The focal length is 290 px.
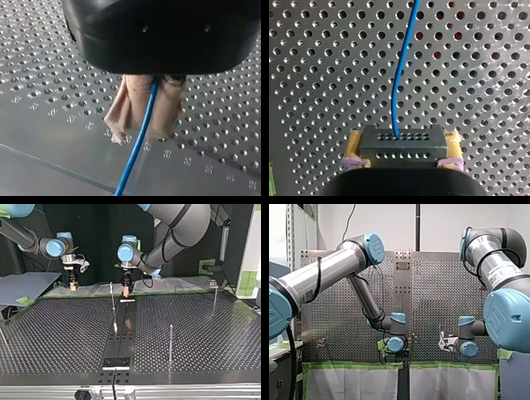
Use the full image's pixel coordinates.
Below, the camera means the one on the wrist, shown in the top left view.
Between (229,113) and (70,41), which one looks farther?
(70,41)

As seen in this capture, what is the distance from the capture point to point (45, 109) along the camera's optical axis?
0.920 ft

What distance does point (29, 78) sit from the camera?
0.321m

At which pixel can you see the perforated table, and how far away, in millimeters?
(1, 50), 348 millimeters

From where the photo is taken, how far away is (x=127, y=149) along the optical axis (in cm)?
25.7

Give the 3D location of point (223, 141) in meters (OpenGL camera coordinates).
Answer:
(0.094, -0.044, -0.288)

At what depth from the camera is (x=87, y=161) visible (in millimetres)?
240

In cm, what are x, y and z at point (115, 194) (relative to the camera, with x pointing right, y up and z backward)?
(-1.1, -7.3, -21.6)

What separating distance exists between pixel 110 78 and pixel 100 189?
0.517ft

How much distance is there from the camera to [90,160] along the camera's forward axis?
0.791 feet

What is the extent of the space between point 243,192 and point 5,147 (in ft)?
0.660

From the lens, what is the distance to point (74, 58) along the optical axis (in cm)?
36.6

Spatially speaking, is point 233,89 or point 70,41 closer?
point 233,89

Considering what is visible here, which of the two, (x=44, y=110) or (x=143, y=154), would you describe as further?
(x=44, y=110)

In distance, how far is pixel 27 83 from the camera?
1.020 feet

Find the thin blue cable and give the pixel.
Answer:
(133,154)

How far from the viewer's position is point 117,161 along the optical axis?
0.244 metres

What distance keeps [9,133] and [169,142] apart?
14.4 centimetres

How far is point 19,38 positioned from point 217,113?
266mm
